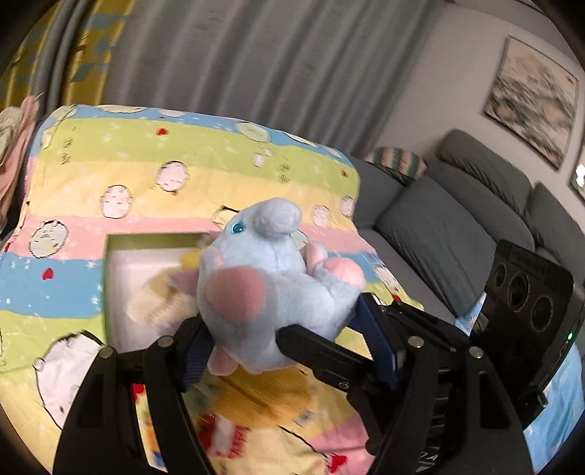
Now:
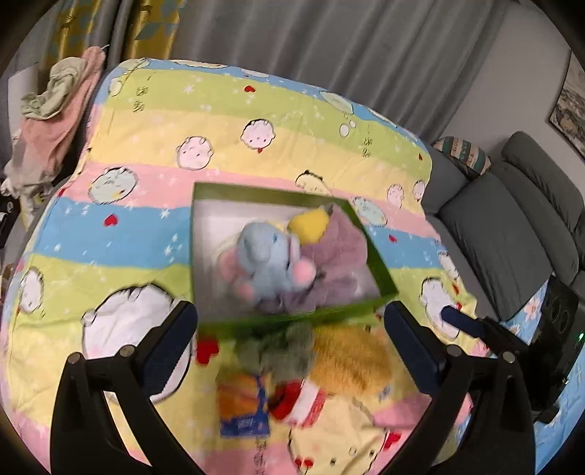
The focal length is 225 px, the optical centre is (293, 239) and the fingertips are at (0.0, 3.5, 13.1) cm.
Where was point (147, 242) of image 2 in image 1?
[78, 293]
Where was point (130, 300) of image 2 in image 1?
[69, 347]
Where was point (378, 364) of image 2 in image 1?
[290, 391]
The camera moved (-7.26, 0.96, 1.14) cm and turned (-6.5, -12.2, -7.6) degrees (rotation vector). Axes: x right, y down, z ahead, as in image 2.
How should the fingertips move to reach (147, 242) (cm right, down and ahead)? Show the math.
Match in image 1: (78, 293)
Lens distortion: too large to triangulate
Depth ≈ 27.5 cm
Right of the camera ≈ -21.0 cm
Down from the camera ≈ 0.4 cm
From the fingertips = (right, down, depth) - fingertips = (-21.0, 0.4, 27.5) - (0.0, 3.5, 13.1) = (-21.0, -3.1, 14.4) cm
Would the fingertips close on that exact spot? no
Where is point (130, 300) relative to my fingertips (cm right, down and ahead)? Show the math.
Match in image 1: (69, 347)
Lens distortion: too large to triangulate
Depth ≈ 21.3 cm
Right of the camera ≈ -19.8 cm
Down from the camera ≈ 7.4 cm
From the fingertips = (right, down, depth) - fingertips = (-19.8, 7.4, 21.3) - (0.0, 3.5, 13.1) = (-19.8, 3.9, 8.2) cm
Would the fingertips close on that exact spot? no
